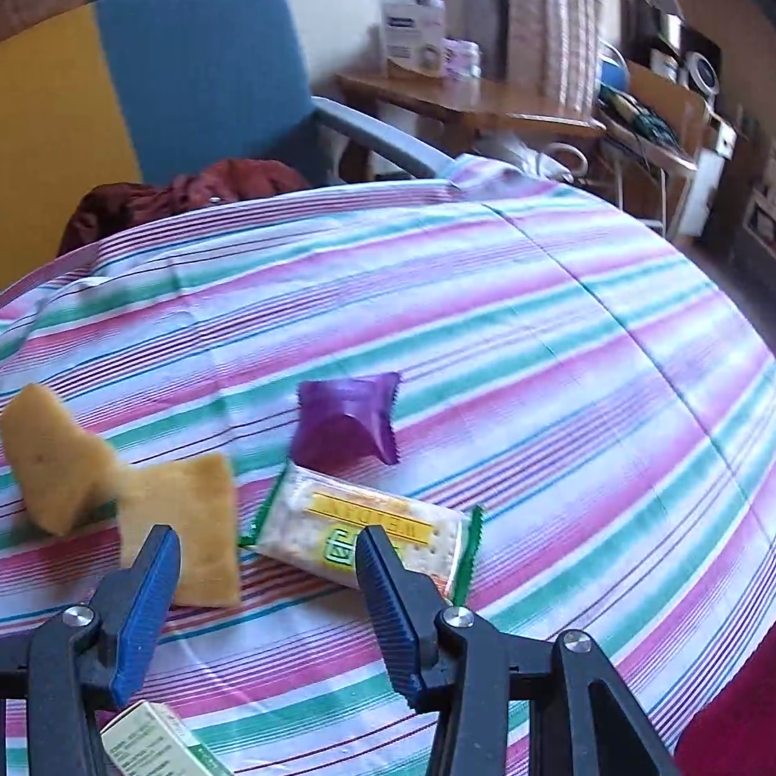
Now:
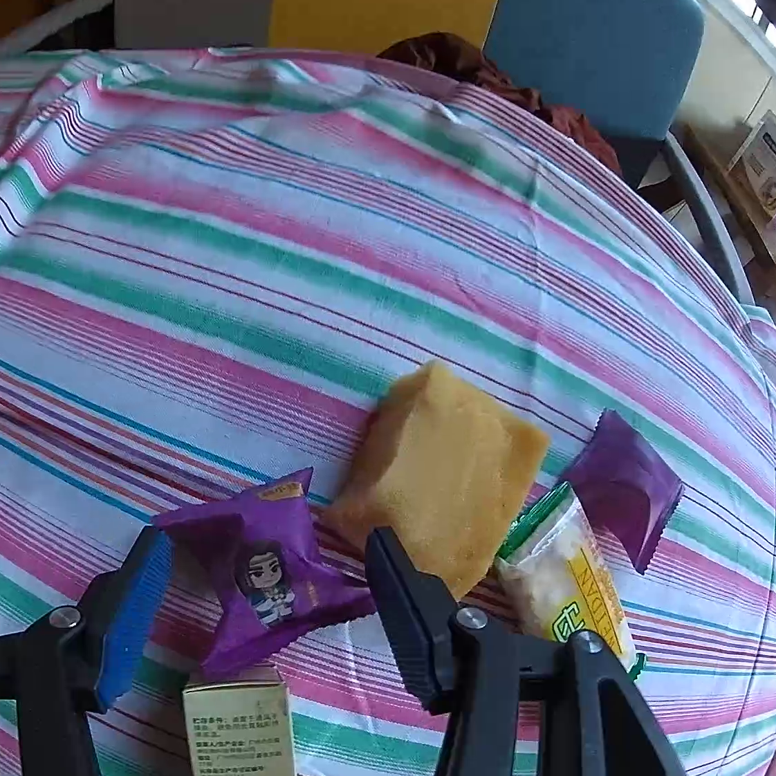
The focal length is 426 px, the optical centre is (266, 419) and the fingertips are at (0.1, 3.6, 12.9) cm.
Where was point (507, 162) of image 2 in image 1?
[147, 279]
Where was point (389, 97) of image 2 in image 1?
[51, 303]
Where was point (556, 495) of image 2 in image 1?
[280, 475]
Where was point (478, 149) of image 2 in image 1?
[123, 289]
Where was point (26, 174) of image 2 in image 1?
out of view
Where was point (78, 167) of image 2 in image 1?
out of view
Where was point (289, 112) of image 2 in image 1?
[1, 364]
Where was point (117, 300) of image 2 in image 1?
out of view
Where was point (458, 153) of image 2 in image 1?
[112, 305]
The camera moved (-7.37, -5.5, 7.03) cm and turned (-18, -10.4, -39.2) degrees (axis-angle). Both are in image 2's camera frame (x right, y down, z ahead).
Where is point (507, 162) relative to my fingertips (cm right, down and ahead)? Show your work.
In image 1: (147, 279)
Lens distortion: too large to triangulate
Estimated depth: about 20.7 cm
Right of the camera: about 15.7 cm
Down from the camera: about -16.8 cm
From the fingertips = (right, down, depth) - fingertips = (15.7, -16.8, 20.7) - (0.1, 3.6, 12.9) = (15.6, -20.4, 7.8) cm
Between the fingers? no
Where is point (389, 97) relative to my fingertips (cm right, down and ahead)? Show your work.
In image 1: (51, 303)
Lens distortion: too large to triangulate
Estimated depth: about 20.7 cm
Right of the camera: about 7.9 cm
Down from the camera: about -20.7 cm
From the fingertips = (right, down, depth) - fingertips = (7.9, -20.7, 20.7) - (0.1, 3.6, 12.9) = (7.8, -24.3, 7.8) cm
Between the fingers? no
